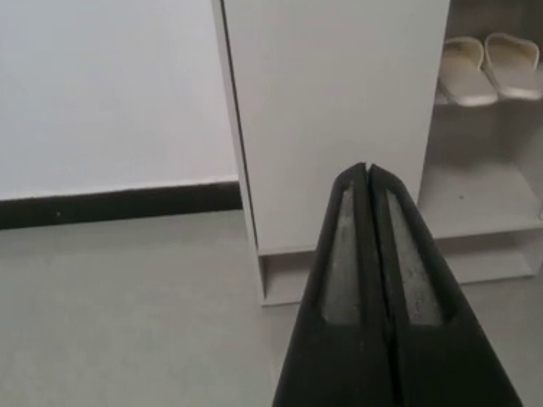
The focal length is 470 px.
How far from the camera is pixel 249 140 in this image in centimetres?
53.5

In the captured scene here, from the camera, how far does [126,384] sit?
0.69 meters

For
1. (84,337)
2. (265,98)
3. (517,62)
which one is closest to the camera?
(265,98)

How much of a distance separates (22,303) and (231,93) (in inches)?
22.03

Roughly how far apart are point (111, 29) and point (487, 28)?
0.57m

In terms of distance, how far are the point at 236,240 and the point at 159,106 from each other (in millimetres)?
263

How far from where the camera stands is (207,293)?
794mm

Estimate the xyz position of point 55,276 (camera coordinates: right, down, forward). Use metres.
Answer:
(-0.360, 0.123, 0.848)

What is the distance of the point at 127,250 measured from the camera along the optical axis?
87.2 cm

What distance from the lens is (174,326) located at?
2.485 feet

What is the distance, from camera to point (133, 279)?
2.721 feet

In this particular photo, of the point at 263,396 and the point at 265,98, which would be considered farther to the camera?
the point at 263,396

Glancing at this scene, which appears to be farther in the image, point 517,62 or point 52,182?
point 52,182

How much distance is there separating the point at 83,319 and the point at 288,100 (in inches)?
20.06

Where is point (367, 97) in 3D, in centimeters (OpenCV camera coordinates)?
(10.6, -11.7, 51.1)

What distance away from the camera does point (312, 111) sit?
51.7cm

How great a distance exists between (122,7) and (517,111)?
0.63 metres

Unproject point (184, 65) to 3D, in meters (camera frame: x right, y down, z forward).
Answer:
(-0.131, -0.211, 0.746)

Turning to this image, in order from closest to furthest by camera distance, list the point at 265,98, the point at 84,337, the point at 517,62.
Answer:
the point at 265,98
the point at 517,62
the point at 84,337

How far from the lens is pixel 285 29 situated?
455 mm

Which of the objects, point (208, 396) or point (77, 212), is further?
point (77, 212)

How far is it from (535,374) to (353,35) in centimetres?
54.2

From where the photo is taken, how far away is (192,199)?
905 millimetres
